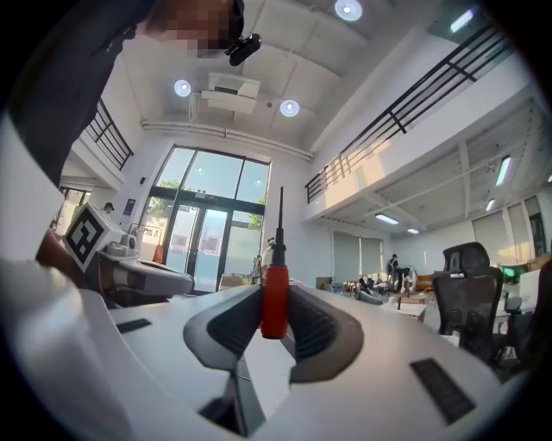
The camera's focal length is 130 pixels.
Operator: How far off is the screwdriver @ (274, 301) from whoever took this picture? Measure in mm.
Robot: 99 mm.
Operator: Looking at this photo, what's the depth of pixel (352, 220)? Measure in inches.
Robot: 166.9 in.
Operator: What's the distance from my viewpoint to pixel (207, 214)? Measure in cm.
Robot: 340.9 cm.
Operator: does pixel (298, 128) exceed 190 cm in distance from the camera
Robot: Yes.
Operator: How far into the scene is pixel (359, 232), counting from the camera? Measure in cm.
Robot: 487.5 cm.
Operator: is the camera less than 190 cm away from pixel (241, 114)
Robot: No.
